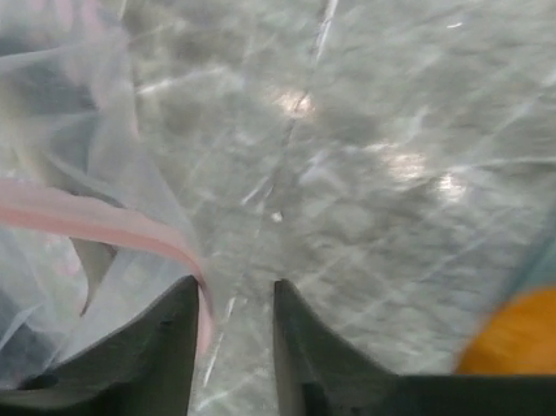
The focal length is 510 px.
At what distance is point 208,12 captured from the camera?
255mm

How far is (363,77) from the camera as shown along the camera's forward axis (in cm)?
21.8

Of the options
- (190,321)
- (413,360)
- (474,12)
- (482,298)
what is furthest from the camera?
(413,360)

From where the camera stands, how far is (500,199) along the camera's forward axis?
7.85 inches

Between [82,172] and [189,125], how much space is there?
0.708ft

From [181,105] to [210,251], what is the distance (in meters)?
0.086

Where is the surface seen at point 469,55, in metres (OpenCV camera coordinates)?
(0.070, -0.056, 0.193)

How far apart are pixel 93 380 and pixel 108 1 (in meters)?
0.272

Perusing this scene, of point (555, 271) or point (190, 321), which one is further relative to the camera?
point (555, 271)

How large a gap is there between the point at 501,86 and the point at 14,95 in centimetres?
43.7

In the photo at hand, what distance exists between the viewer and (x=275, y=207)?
264mm

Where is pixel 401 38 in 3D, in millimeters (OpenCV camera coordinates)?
(48, -66, 205)

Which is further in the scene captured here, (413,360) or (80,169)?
(80,169)

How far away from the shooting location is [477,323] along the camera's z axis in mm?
218

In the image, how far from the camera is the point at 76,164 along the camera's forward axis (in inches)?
18.02

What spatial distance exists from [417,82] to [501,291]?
9.0 cm

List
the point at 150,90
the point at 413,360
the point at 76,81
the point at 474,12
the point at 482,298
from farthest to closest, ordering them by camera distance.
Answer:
the point at 76,81 → the point at 150,90 → the point at 413,360 → the point at 482,298 → the point at 474,12

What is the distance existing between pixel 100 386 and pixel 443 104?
0.172 metres

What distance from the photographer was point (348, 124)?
22.8 cm

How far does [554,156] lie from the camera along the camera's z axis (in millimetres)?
185

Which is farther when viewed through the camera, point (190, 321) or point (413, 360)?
point (413, 360)

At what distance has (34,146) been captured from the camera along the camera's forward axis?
18.77 inches

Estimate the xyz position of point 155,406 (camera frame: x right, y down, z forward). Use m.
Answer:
(-0.021, 0.034, 0.084)
